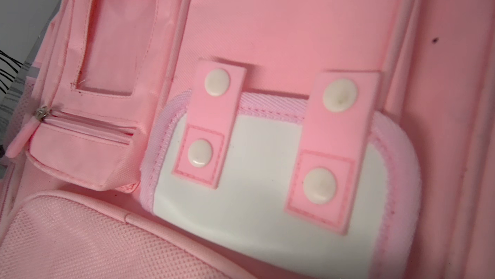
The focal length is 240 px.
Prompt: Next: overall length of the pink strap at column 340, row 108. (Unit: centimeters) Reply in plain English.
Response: That's around 5.6 cm.

